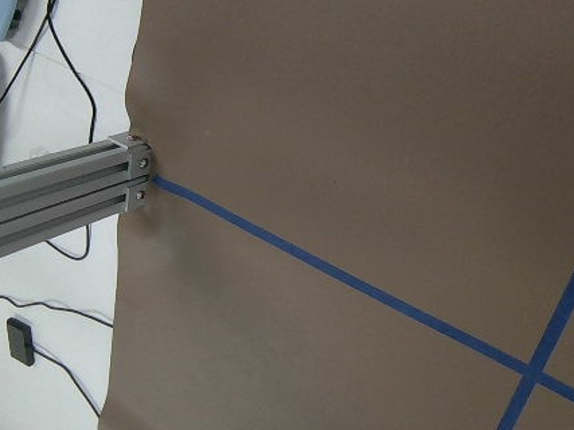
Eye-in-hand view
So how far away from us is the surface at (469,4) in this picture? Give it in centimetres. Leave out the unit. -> 38.0
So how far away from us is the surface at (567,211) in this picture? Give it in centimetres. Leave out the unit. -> 38.4
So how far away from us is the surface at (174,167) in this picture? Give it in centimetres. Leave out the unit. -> 56.6
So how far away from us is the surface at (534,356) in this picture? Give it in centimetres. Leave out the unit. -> 42.7
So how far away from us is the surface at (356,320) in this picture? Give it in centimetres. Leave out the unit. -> 50.5
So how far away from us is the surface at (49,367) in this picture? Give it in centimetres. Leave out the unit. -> 101.6
